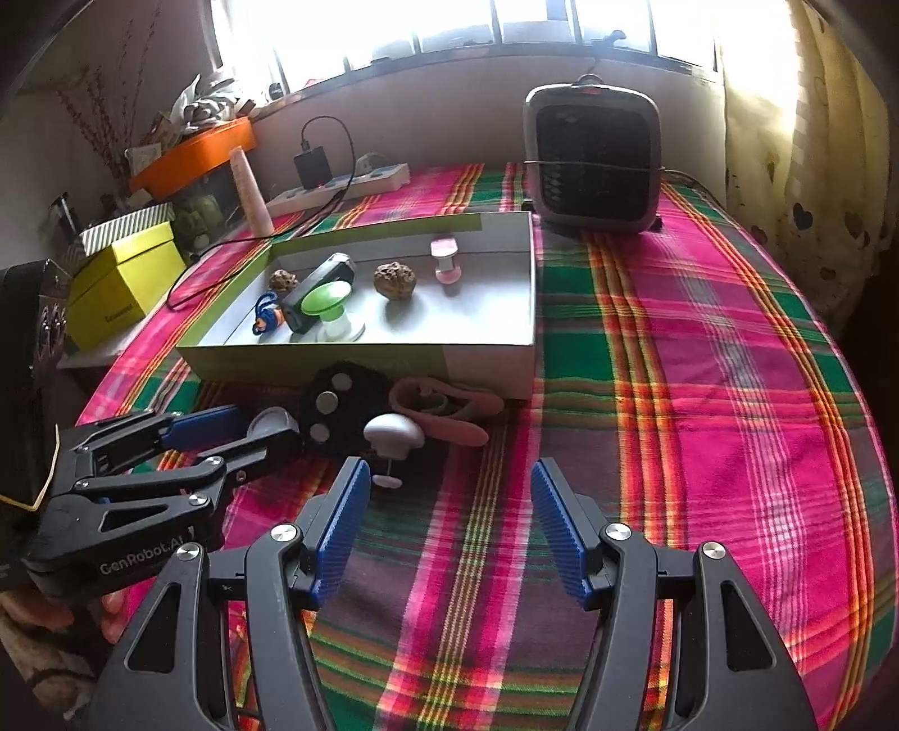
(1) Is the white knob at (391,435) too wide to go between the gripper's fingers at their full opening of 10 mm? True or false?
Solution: True
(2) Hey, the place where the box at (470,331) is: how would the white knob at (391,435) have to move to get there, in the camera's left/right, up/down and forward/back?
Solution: 36 mm to the right; 51 mm up; 63 mm forward
